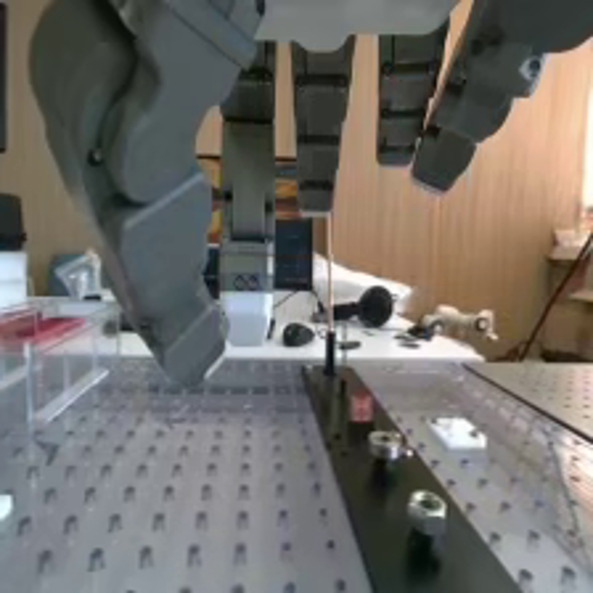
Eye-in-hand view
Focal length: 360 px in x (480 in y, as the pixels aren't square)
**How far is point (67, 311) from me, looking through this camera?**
Roughly 46.2 cm from the viewpoint.

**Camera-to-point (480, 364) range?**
55.6 cm from the camera.

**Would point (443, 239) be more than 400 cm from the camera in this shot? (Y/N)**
N.

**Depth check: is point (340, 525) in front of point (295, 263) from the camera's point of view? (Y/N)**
Y.

